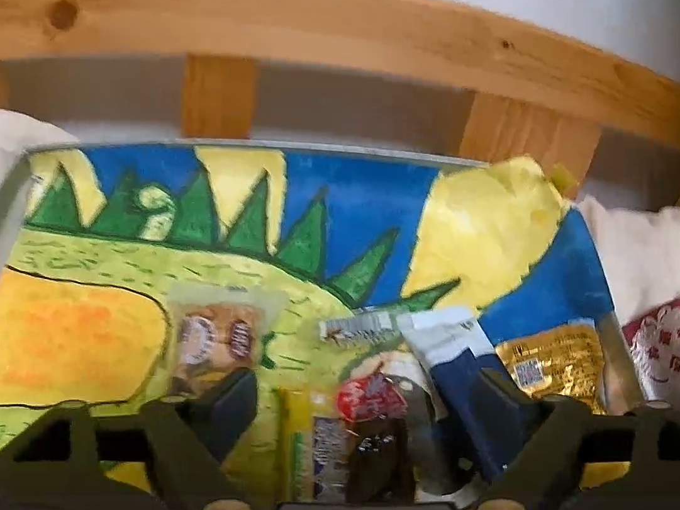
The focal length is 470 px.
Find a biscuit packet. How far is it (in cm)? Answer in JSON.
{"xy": [223, 325], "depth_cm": 19.0}
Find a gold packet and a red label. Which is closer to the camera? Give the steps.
Gold packet: pixel (562, 359), depth ≈ 22.2 cm
Red label: pixel (363, 398), depth ≈ 19.4 cm
Depths: 19.4 < 22.2
Closer to the camera: red label
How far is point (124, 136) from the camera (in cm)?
27.0
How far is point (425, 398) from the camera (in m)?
0.216
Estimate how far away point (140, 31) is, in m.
0.227
